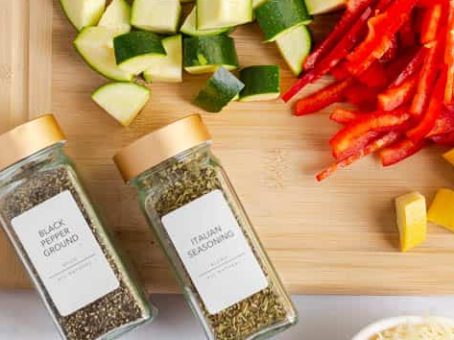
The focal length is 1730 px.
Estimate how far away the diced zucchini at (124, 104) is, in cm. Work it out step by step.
Opposite edges: (99, 87), (136, 117)
Actual size: about 2.3 cm
Size in the image = sqrt((136 - 99)^2 + (117 - 87)^2) = 48 px
Depth = focal length * actual size / size in the image = 1730 * 2.3 / 48 = 82.9 cm
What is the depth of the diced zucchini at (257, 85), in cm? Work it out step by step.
Opposite edges: (239, 77), (280, 77)
Actual size: about 2.0 cm
Size in the image = 280 - 239 = 41 px
Depth = focal length * actual size / size in the image = 1730 * 2.0 / 41 = 84.4 cm
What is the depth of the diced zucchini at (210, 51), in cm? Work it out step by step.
Opposite edges: (182, 53), (237, 53)
Actual size: about 2.6 cm
Size in the image = 237 - 182 = 55 px
Depth = focal length * actual size / size in the image = 1730 * 2.6 / 55 = 81.8 cm
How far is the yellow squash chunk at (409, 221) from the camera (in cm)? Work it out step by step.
Opposite edges: (409, 192), (414, 248)
Actual size: about 2.7 cm
Size in the image = sqrt((414 - 409)^2 + (248 - 192)^2) = 56 px
Depth = focal length * actual size / size in the image = 1730 * 2.7 / 56 = 83.4 cm
